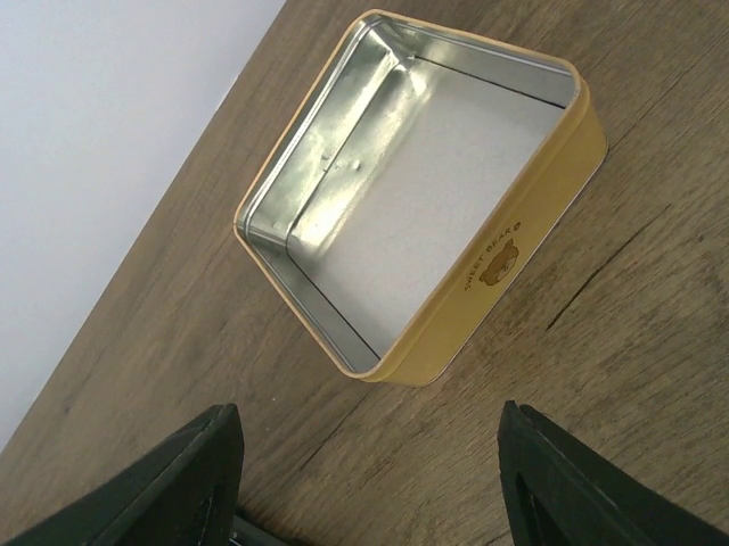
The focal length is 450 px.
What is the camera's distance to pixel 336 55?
0.309m

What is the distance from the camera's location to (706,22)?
217 mm

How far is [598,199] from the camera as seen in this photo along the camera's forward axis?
0.228m

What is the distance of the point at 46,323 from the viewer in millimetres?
621

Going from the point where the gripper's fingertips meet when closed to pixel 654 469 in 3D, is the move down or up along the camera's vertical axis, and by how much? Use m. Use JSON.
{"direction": "down", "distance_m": 0.048}

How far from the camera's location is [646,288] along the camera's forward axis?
0.670 ft

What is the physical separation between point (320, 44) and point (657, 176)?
1.080 feet

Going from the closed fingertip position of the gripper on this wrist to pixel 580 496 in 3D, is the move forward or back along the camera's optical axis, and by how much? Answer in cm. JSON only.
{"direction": "back", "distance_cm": 3.1}

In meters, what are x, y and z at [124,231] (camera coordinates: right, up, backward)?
(-0.323, 0.056, -0.600)

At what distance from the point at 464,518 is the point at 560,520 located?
17.9 centimetres

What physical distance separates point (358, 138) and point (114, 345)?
15.79 inches

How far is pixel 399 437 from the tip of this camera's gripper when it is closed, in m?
0.182

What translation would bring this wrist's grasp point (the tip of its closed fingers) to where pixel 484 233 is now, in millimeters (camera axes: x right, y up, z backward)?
(55, 52, -110)

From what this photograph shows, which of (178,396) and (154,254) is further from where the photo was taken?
(154,254)

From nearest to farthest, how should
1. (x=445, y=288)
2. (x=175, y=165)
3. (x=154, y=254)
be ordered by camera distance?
(x=445, y=288), (x=154, y=254), (x=175, y=165)

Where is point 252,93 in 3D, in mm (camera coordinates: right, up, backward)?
(-120, 196, -484)

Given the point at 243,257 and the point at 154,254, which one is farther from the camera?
the point at 154,254

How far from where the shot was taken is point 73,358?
0.603 m

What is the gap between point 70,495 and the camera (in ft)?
1.660

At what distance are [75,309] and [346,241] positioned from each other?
0.508 metres

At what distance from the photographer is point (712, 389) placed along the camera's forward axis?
0.592 feet

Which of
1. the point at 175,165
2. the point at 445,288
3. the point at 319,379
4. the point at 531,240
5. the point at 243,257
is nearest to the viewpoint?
the point at 445,288

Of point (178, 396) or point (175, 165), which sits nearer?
point (178, 396)

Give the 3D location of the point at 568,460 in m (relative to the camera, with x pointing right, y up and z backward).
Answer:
(0.032, -0.029, -0.068)

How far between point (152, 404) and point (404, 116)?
0.368 meters

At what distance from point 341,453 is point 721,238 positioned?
23.6 cm

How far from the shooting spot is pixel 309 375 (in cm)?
32.2
